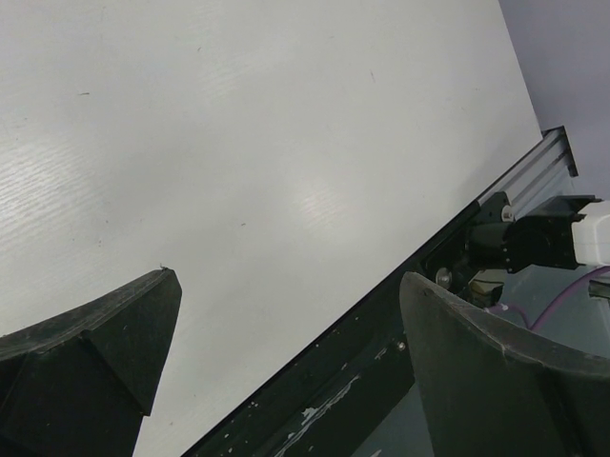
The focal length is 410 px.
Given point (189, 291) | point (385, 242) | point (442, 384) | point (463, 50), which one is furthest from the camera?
point (463, 50)

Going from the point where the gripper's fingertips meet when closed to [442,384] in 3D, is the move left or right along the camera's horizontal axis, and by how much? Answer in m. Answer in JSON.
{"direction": "right", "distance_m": 0.041}

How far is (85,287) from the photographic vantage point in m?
0.322

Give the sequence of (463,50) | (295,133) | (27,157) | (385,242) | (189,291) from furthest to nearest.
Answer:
(463,50), (385,242), (295,133), (189,291), (27,157)

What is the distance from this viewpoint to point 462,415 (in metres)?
0.090

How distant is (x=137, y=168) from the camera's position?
0.344m

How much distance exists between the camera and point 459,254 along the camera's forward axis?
551 mm

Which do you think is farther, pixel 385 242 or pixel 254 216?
pixel 385 242

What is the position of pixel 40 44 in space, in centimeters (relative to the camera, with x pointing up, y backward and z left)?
(14.0, -30.9, 20.0)

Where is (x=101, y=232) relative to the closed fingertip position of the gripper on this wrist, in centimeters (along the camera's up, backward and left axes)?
(1.5, -18.0, 15.7)

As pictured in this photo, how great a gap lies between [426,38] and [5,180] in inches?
19.37

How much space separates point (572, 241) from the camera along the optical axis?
0.451 metres

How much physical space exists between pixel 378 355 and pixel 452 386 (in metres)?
0.399

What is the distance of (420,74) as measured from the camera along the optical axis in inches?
20.80

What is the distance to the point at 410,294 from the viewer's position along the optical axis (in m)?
0.135

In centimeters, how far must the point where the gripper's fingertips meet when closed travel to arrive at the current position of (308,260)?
28.3

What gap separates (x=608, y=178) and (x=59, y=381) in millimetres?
848

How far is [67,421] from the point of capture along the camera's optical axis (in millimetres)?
79

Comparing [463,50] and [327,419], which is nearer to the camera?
[327,419]

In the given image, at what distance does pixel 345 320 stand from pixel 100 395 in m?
0.380

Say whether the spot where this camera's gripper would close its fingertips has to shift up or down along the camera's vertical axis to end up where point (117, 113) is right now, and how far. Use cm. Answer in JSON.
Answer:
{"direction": "up", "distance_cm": 11.2}

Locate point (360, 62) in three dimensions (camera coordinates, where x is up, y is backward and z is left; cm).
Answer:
(19.1, -47.6, -6.4)

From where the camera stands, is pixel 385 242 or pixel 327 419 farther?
pixel 385 242

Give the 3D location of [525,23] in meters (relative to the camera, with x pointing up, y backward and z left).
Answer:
(0.322, -0.648, -0.346)

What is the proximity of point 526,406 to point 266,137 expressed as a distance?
37.2 centimetres

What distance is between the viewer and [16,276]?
298 millimetres

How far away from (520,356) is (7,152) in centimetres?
34.8
